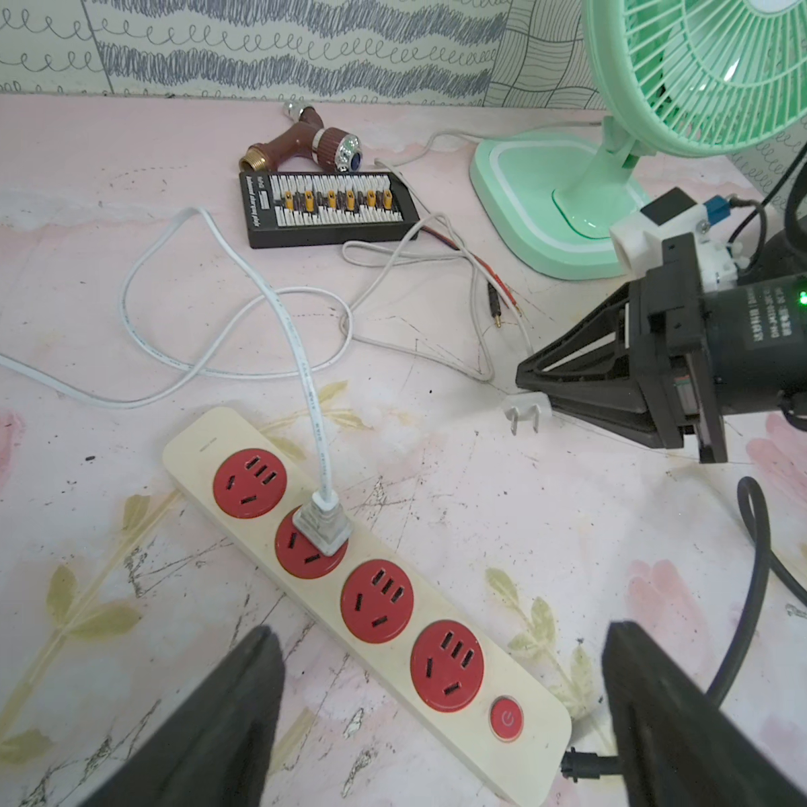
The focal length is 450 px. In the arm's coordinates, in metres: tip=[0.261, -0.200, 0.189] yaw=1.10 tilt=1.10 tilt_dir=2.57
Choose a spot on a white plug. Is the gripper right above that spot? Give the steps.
White plug: pixel (323, 526)
Going straight down, the gripper lands at: (377, 702)
Gap right in the picture: about -0.036 m
Gap up in the picture: about 0.065 m
Picture right, in the arm's axes = (cos(yaw), sin(yaw)) = (cos(1.10), sin(1.10)) = (0.454, 0.891)
Picture up, in the arm's axes = (-sin(yaw), cos(yaw)) = (-0.891, 0.454)
Move = gap right * picture right + gap up * picture up = -0.036 * (0.454, 0.891) + 0.065 * (-0.891, 0.454) = (-0.074, -0.003) m
Target = tip + move = (0.261, -0.200) + (-0.074, -0.003) = (0.187, -0.203) m
Length of the move = sqrt((-0.074)^2 + (-0.003)^2) = 0.074 m
Lined up (within 0.02 m)? 0.074 >= 0.02, so no
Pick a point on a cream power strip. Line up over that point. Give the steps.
Cream power strip: pixel (512, 751)
Going straight down, the gripper lands at: (377, 702)
Gap right in the picture: about 0.063 m
Gap up in the picture: about -0.018 m
Picture right, in the arm's axes = (cos(yaw), sin(yaw)) = (cos(1.10), sin(1.10)) = (0.454, 0.891)
Picture up, in the arm's axes = (-sin(yaw), cos(yaw)) = (-0.891, 0.454)
Move = gap right * picture right + gap up * picture up = 0.063 * (0.454, 0.891) + (-0.018) * (-0.891, 0.454) = (0.045, 0.048) m
Target = tip + move = (0.261, -0.200) + (0.045, 0.048) = (0.306, -0.152) m
Length of the move = sqrt(0.045^2 + 0.048^2) = 0.066 m
Lined up before the move (within 0.02 m)? 0.066 >= 0.02, so no
